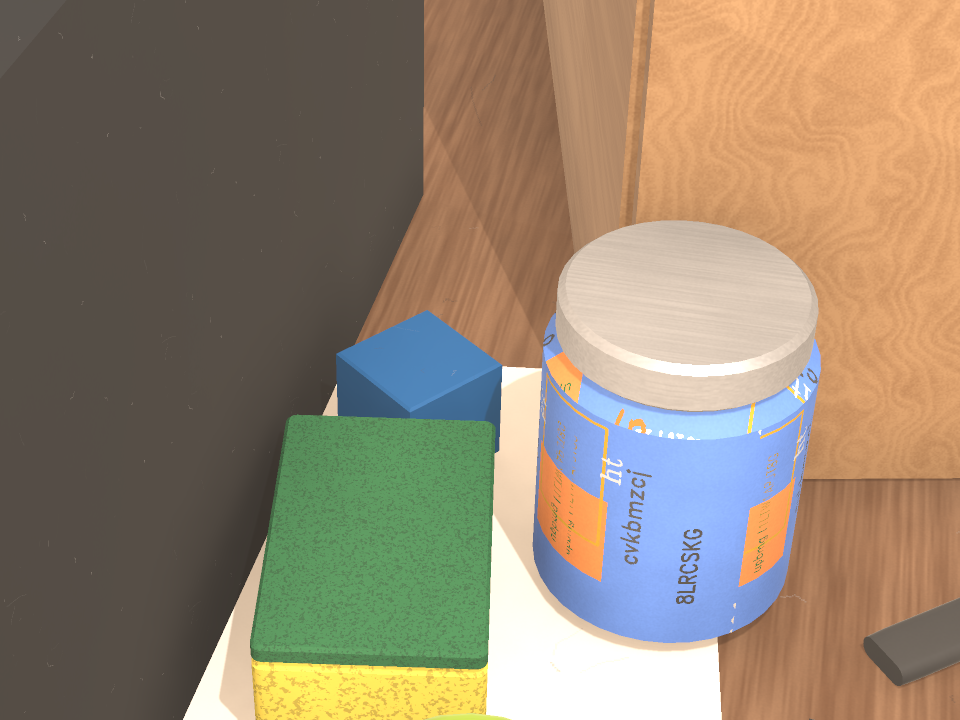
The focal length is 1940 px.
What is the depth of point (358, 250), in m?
0.627
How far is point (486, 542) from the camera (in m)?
0.517
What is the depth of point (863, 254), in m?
0.543
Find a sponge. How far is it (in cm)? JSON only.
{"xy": [376, 571], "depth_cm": 50.7}
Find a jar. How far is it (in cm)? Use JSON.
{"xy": [674, 429], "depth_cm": 48.7}
